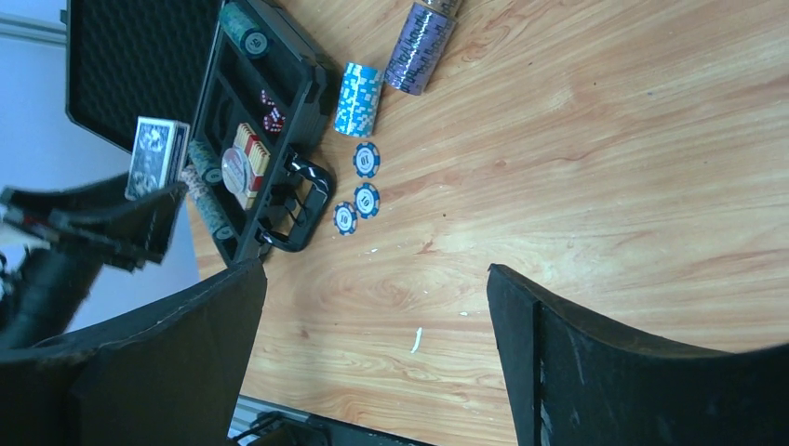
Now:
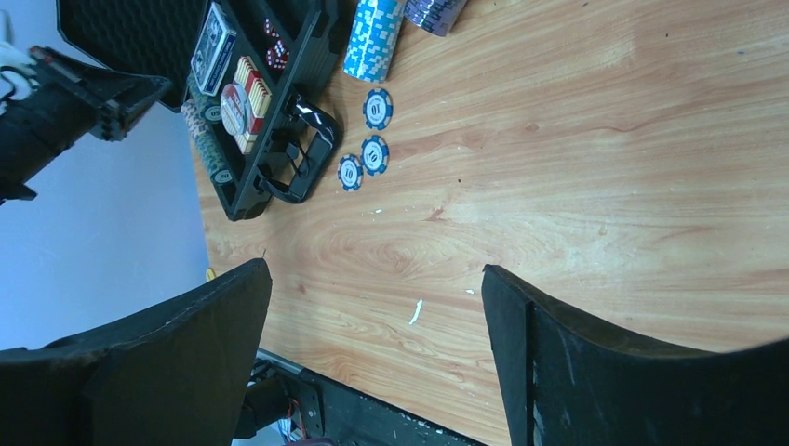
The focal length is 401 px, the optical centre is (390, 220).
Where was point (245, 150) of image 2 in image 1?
[246, 207]
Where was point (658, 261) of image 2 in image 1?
[618, 264]
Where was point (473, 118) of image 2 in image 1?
[450, 160]
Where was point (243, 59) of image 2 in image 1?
[242, 126]
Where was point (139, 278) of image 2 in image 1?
hidden
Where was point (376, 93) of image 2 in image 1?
[364, 146]
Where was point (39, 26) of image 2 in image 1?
[46, 110]
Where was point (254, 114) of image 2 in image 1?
[254, 173]
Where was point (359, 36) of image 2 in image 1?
[347, 100]
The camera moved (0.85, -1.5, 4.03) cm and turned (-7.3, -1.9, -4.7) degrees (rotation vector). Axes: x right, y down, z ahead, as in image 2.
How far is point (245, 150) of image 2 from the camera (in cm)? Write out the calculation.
Same point in image 1: (246, 207)
Lens distortion: small
Corrected for the turn = (246, 207) rotated by (7.3, 1.9, 4.7) degrees = (263, 145)
Parallax in x = 263 − 245 = 18 px
Pixels from centre = 263 − 390 = -127 px
Depth = (focal length × move right − pixels from centre × move ahead) / parallax = (401 × 0.85 − (-127) × 4.03) / 18 = (340.85 − (-511.81)) / 18 = 852.66 / 18 = 47.4 cm
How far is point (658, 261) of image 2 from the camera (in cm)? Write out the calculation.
Same point in image 1: (618, 264)
Lens distortion: small
Corrected for the turn = (618, 264) rotated by (7.3, 1.9, 4.7) degrees = (631, 232)
Parallax in y = 232 − 261 = -29 px
Pixels from centre = 232 − 220 = 12 px
Depth = (focal length × move down − pixels from centre × move ahead) / parallax = (401 × (-1.5) − 12 × 4.03) / (-29) = (-601.5 − 48.36) / (-29) = -649.86 / (-29) = 22.4 cm
